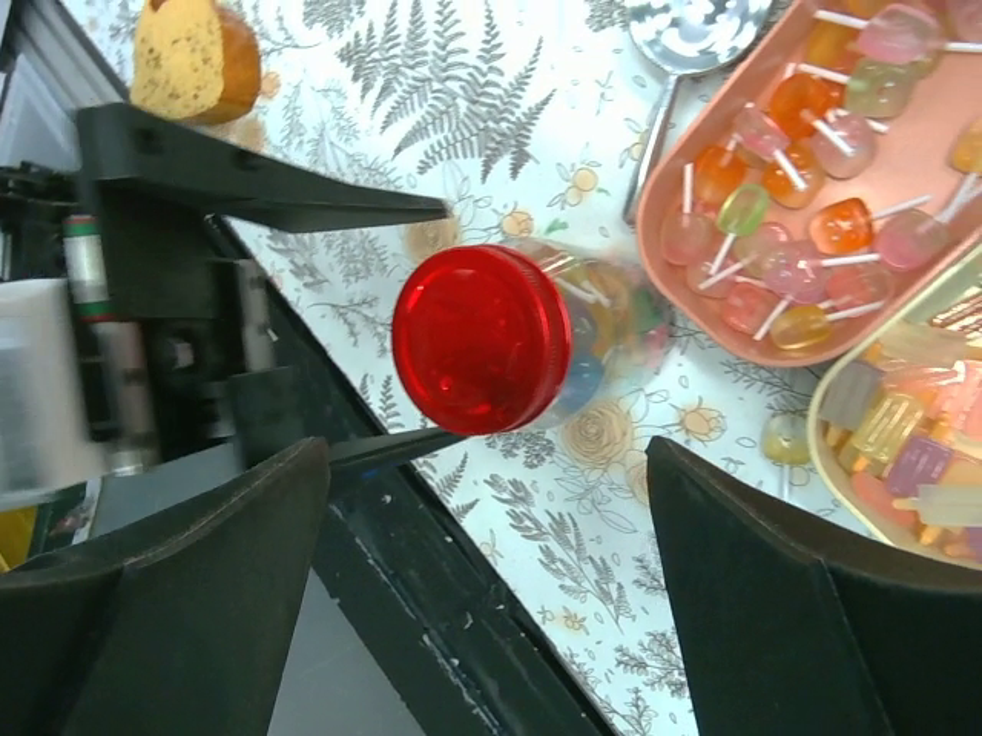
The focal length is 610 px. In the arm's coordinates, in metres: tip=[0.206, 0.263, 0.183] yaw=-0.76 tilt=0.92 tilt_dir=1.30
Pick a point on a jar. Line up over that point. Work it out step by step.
Jar: pixel (519, 330)
Spot straight below the gripper: (670, 386)
Error right in the picture ≈ -0.012 m
Error up in the picture ≈ 0.029 m
Picture right, in the arm's axes = (cos(yaw), sin(yaw)) = (cos(-0.76), sin(-0.76)) = (0.725, -0.689)
Picture up, in the arm's axes = (-sin(yaw), cos(yaw)) = (0.689, 0.725)
Move = error right × picture right + error up × picture up = -0.012 × (0.725, -0.689) + 0.029 × (0.689, 0.725) = (0.011, 0.029) m
Goal = tip + move = (0.206, 0.263) + (0.011, 0.029) = (0.217, 0.292) m
Length of the move = √(0.011² + 0.029²) = 0.031 m
Already lined up (within 0.02 m)? 0.031 ≥ 0.02, so no
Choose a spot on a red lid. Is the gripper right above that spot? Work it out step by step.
Red lid: pixel (482, 338)
Spot straight below the gripper: (670, 386)
Error right in the picture ≈ -0.025 m
Error up in the picture ≈ 0.027 m
Picture right, in the arm's axes = (cos(yaw), sin(yaw)) = (cos(-0.76), sin(-0.76)) = (0.725, -0.689)
Picture up, in the arm's axes = (-sin(yaw), cos(yaw)) = (0.689, 0.725)
Move = error right × picture right + error up × picture up = -0.025 × (0.725, -0.689) + 0.027 × (0.689, 0.725) = (0.000, 0.037) m
Goal = tip + move = (0.206, 0.263) + (0.000, 0.037) = (0.206, 0.300) m
Length of the move = √(0.000² + 0.037²) = 0.037 m
Lined up (within 0.02 m)? 0.037 ≥ 0.02, so no
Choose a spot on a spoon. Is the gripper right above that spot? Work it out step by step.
Spoon: pixel (686, 37)
Spot straight below the gripper: (670, 386)
Error right in the picture ≈ 0.009 m
Error up in the picture ≈ 0.152 m
Picture right, in the arm's axes = (cos(yaw), sin(yaw)) = (cos(-0.76), sin(-0.76)) = (0.725, -0.689)
Picture up, in the arm's axes = (-sin(yaw), cos(yaw)) = (0.689, 0.725)
Move = error right × picture right + error up × picture up = 0.009 × (0.725, -0.689) + 0.152 × (0.689, 0.725) = (0.111, 0.104) m
Goal = tip + move = (0.206, 0.263) + (0.111, 0.104) = (0.317, 0.367) m
Length of the move = √(0.111² + 0.104²) = 0.152 m
Lined up (within 0.02 m)? 0.152 ≥ 0.02, so no
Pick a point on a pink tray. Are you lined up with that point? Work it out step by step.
Pink tray: pixel (912, 167)
Spot straight below the gripper: (670, 386)
Error right in the picture ≈ 0.093 m
Error up in the picture ≈ 0.091 m
Picture right, in the arm's axes = (cos(yaw), sin(yaw)) = (cos(-0.76), sin(-0.76)) = (0.725, -0.689)
Picture up, in the arm's axes = (-sin(yaw), cos(yaw)) = (0.689, 0.725)
Move = error right × picture right + error up × picture up = 0.093 × (0.725, -0.689) + 0.091 × (0.689, 0.725) = (0.130, 0.002) m
Goal = tip + move = (0.206, 0.263) + (0.130, 0.002) = (0.336, 0.265) m
Length of the move = √(0.130² + 0.002²) = 0.130 m
Lined up (within 0.02 m)? 0.130 ≥ 0.02, so no
